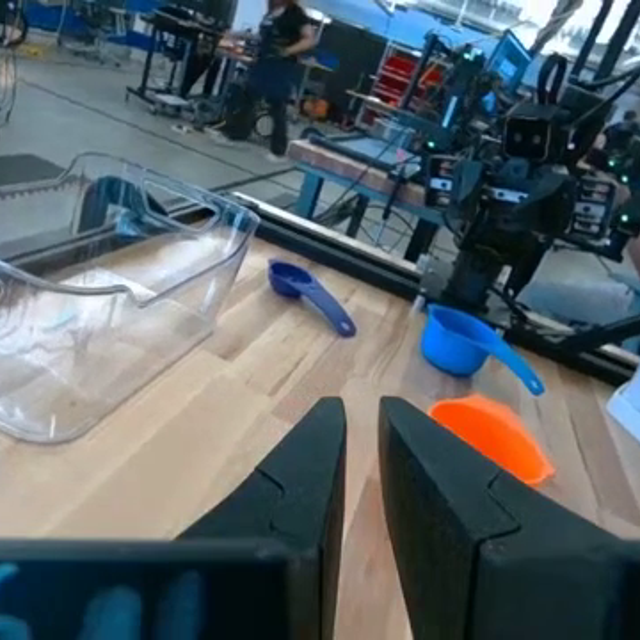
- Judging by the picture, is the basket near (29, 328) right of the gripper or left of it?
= left
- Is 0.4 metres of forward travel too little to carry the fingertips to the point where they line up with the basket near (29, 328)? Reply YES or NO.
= NO.
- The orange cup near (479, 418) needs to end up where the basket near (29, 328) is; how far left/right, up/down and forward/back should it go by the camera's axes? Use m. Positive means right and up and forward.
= [-0.268, +0.067, -0.125]
